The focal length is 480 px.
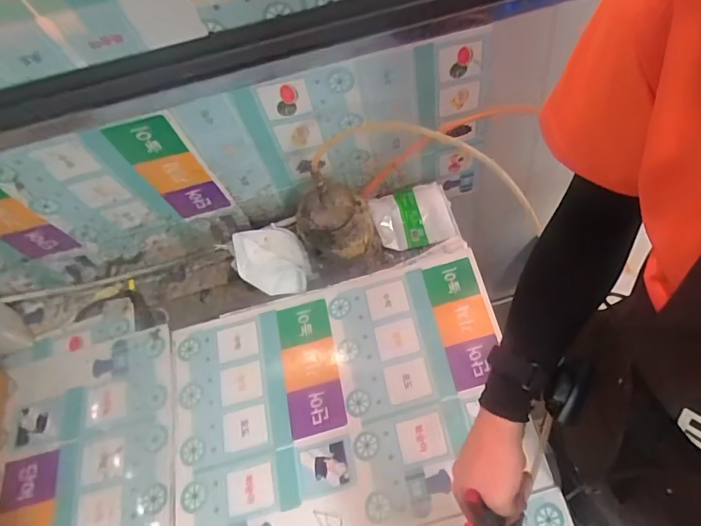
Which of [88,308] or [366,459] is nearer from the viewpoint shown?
[366,459]

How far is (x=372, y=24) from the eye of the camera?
2.054 ft

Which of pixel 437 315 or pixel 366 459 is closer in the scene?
pixel 366 459

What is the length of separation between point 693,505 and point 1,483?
944 millimetres

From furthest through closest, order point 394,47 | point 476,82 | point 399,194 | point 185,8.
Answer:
point 399,194 > point 476,82 > point 394,47 > point 185,8

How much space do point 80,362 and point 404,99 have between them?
68.8 centimetres

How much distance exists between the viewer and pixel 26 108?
659mm

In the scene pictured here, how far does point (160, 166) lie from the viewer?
2.525ft

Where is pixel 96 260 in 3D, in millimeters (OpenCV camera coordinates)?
(-434, -6, 923)

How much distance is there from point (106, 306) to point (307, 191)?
41.6 cm

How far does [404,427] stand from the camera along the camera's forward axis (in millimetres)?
717

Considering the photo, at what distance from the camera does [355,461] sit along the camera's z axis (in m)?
0.712

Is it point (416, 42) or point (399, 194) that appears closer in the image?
point (416, 42)

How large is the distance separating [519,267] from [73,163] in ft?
3.318

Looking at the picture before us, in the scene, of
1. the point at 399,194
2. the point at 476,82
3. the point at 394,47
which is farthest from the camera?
the point at 399,194

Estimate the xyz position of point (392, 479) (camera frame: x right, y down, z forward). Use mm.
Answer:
(64, 311, 688)

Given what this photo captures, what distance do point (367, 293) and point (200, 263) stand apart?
32.4 cm

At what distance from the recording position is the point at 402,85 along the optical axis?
0.712 metres

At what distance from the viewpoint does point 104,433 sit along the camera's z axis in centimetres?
81.8

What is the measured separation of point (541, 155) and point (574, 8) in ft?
1.047

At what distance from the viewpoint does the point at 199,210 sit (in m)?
0.874

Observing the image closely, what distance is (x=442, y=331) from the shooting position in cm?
76.8

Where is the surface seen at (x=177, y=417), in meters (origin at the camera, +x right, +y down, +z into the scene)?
(-0.262, 0.243, 0.810)
